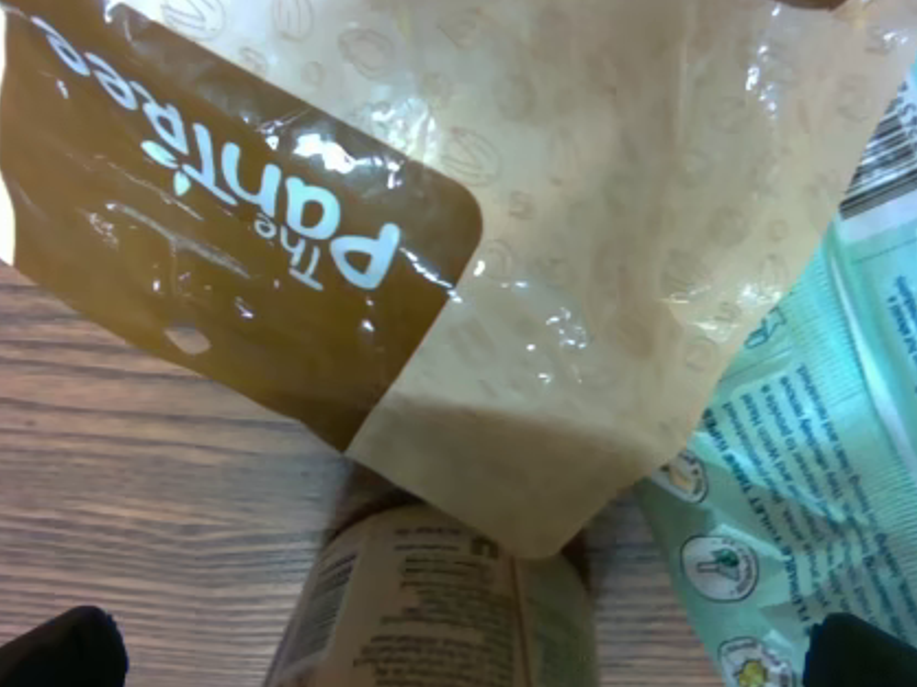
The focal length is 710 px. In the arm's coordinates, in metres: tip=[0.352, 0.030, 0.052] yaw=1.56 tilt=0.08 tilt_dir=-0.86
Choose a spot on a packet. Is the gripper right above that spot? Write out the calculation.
Packet: at (907, 486)
Where the gripper would land: (481, 500)
Gap right in the image ≈ 0.063 m
Gap up in the image ≈ 0.014 m
Image right, in the arm's axes = (cos(yaw), sin(yaw)) = (cos(1.56), sin(1.56)) = (0.011, 1.000)
Image up, in the arm's axes = (-sin(yaw), cos(yaw)) = (-1.000, 0.011)
Move = gap right × image right + gap up × image up = 0.063 × (0.011, 1.000) + 0.014 × (-1.000, 0.011) = (-0.013, 0.063) m
Target = tip + move = (0.352, 0.030) + (-0.013, 0.063) = (0.339, 0.093) m
Length of the move = √((-0.013)² + 0.063²) = 0.064 m
Lined up (within 0.02 m)? 0.064 ≥ 0.02, so no
